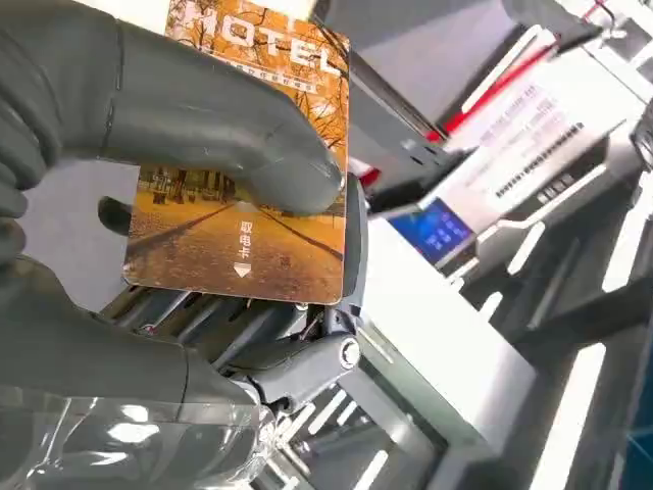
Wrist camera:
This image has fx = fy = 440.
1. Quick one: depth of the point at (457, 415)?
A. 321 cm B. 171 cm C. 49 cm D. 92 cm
A. 321 cm
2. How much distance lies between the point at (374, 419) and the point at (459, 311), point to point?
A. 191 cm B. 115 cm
B. 115 cm
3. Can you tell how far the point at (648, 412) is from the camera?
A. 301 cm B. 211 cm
B. 211 cm
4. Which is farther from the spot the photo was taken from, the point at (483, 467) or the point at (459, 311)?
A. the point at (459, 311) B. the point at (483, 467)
A. the point at (459, 311)
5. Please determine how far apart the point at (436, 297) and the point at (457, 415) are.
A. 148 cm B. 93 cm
B. 93 cm
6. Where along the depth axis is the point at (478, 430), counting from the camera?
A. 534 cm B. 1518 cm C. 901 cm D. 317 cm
D. 317 cm
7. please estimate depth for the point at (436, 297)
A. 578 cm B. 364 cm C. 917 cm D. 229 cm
B. 364 cm
